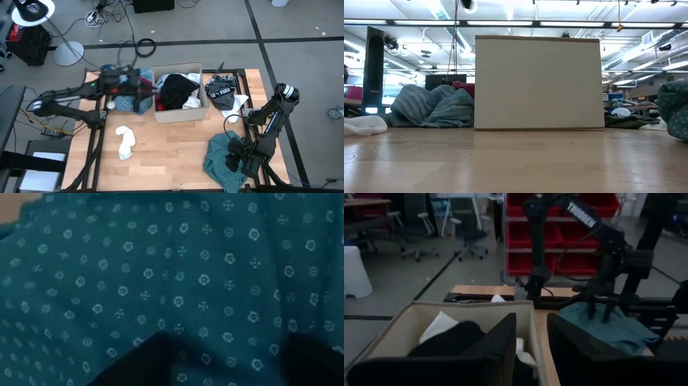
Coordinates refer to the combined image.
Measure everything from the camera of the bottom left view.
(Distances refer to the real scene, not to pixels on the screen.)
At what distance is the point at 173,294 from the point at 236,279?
21 millimetres

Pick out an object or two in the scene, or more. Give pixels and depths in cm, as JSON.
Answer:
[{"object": "teal patterned garment", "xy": [258, 228], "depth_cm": 11.1}]

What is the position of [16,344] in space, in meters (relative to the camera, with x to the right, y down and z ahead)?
(-0.060, 0.021, 0.142)

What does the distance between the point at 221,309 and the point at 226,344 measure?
0.011 metres

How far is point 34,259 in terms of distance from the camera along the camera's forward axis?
139 millimetres

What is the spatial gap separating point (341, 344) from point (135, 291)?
0.225 ft

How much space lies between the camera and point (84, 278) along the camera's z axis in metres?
0.133

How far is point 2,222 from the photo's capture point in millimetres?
220

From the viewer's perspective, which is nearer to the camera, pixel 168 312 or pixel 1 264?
pixel 168 312

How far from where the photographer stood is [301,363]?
0.090 metres

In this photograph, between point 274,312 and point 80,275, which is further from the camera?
point 80,275

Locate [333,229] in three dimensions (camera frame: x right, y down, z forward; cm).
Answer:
(5.0, -1.8, 10.7)

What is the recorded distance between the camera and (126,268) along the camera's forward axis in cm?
12.8

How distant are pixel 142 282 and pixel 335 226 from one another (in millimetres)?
66

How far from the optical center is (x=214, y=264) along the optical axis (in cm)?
11.3

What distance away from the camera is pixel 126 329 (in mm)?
127

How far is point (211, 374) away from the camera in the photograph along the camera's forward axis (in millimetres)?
106
